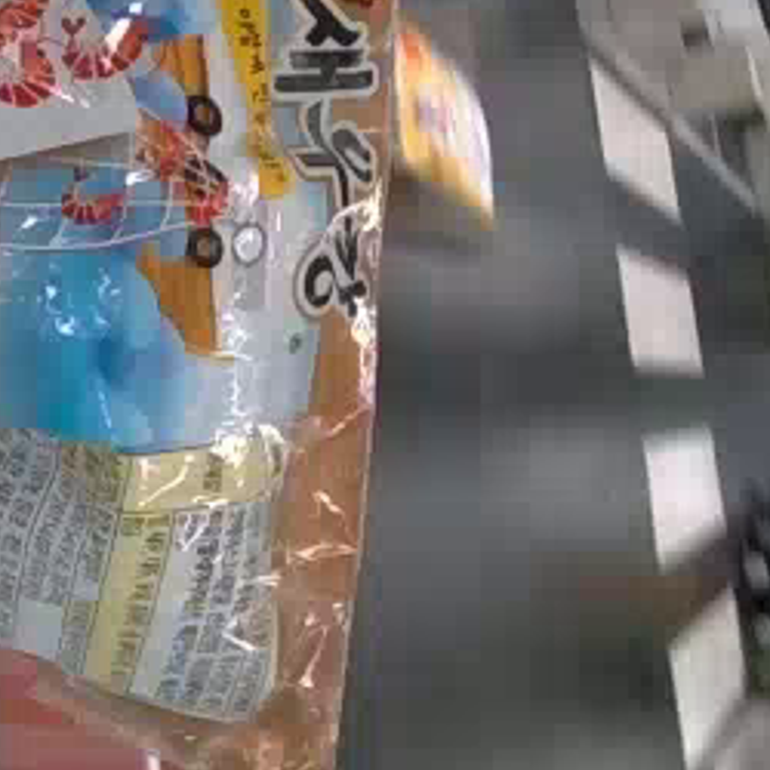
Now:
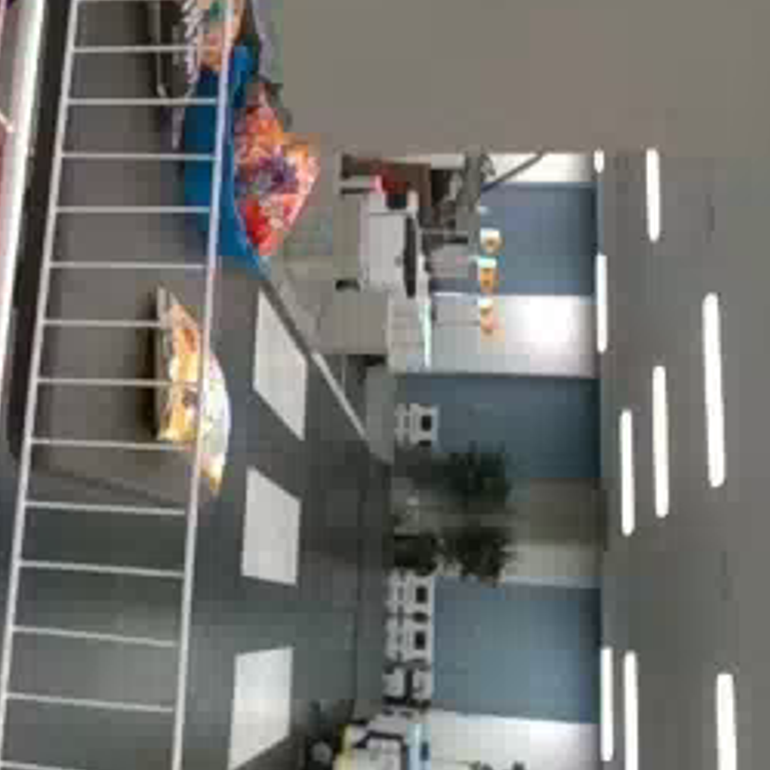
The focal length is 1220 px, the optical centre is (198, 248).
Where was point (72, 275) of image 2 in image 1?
out of view
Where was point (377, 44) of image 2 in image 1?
out of view
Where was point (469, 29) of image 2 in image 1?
out of view
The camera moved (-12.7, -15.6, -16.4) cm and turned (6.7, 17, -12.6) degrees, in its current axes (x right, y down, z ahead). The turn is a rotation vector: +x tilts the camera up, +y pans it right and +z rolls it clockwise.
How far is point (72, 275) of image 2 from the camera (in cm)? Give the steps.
Match in image 1: out of view, so can't triangulate
Estimated depth ≈ 122.2 cm
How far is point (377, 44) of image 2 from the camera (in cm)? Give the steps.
Match in image 1: out of view, so can't triangulate
Estimated depth ≈ 201.4 cm
